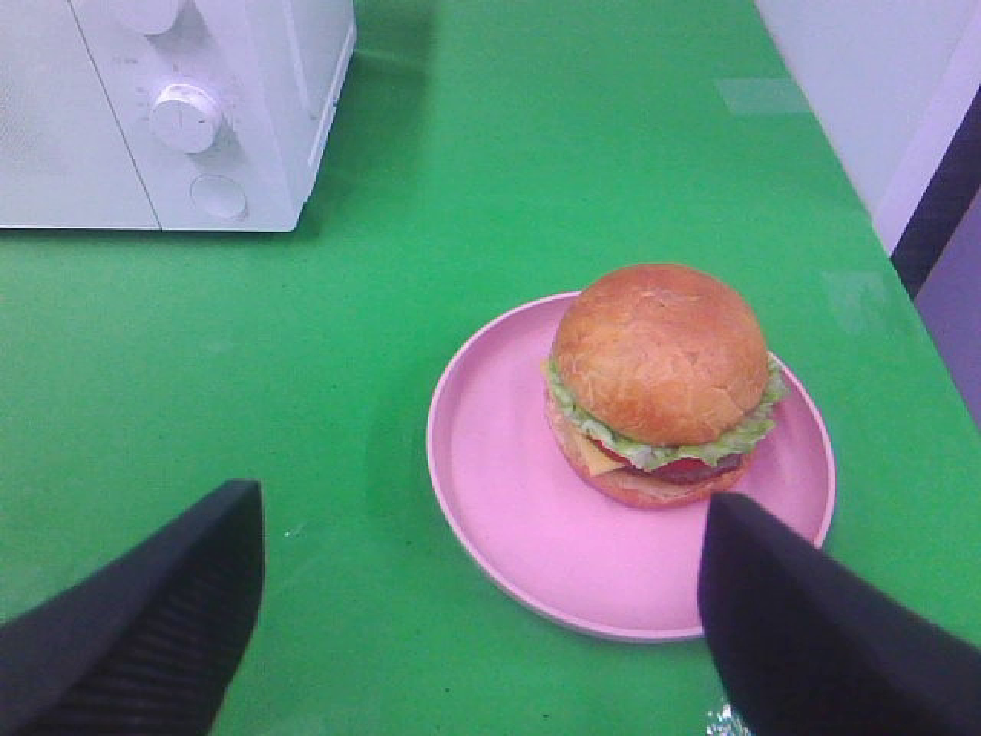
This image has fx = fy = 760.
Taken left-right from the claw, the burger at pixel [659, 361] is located 7.7 cm right.
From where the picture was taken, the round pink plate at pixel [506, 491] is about 39.4 cm away.
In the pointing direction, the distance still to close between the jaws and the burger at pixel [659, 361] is 22.5 cm.
